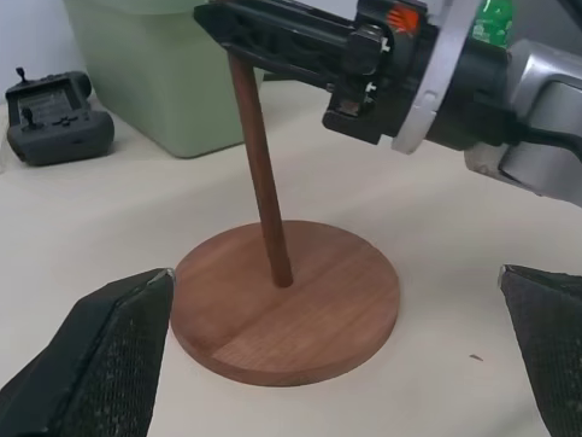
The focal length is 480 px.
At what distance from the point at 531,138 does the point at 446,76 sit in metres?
0.041

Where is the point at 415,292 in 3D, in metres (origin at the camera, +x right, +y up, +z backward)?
(0.077, -0.046, -0.293)

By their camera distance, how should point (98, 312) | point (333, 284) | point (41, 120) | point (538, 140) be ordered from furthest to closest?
point (41, 120) > point (333, 284) > point (538, 140) > point (98, 312)

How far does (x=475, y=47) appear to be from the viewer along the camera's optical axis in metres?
0.193

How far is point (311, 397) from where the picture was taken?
0.226 m

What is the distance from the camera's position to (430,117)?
19.0 cm

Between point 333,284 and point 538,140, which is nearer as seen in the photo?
point 538,140

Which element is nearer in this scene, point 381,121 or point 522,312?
point 522,312

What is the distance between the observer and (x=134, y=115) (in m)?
0.501

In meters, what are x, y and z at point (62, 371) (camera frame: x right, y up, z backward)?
(-0.030, -0.020, -0.062)

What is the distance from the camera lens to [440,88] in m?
0.184

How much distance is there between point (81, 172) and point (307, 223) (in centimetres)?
23.6

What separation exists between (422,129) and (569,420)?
13.7 centimetres

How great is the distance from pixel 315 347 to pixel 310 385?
0.75 inches

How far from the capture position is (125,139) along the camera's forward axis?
0.508m

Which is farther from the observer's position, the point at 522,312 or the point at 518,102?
the point at 518,102

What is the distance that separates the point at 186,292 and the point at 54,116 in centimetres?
28.9

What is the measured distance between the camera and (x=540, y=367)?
85mm

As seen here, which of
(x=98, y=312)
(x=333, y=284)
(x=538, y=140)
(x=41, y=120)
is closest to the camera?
(x=98, y=312)

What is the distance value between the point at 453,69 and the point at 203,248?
19.3 centimetres

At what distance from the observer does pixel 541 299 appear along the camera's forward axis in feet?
0.280

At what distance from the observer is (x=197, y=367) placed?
242 millimetres

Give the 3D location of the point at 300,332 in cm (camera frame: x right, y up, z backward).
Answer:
(0.5, -6.0, -24.8)
